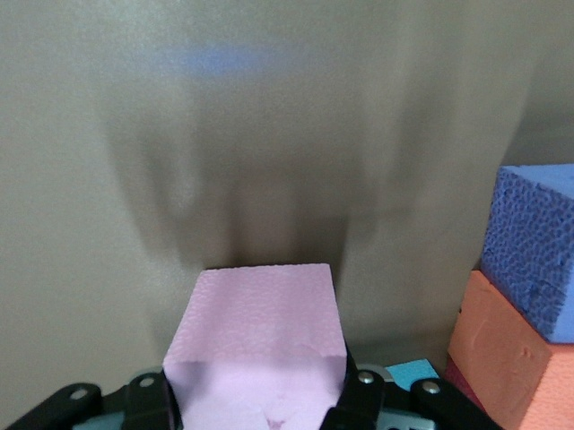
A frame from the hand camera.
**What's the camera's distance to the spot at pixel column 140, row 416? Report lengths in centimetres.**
Its depth is about 8.9 centimetres.

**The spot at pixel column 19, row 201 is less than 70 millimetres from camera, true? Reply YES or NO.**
NO

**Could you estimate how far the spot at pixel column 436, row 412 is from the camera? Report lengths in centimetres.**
I'd estimate 9.5 centimetres.

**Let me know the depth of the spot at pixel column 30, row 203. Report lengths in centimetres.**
Roughly 14.7 centimetres from the viewpoint.

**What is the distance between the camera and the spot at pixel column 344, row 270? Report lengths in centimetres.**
Maybe 18.2 centimetres.

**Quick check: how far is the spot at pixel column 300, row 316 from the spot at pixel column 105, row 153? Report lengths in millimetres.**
Estimated: 103 millimetres.

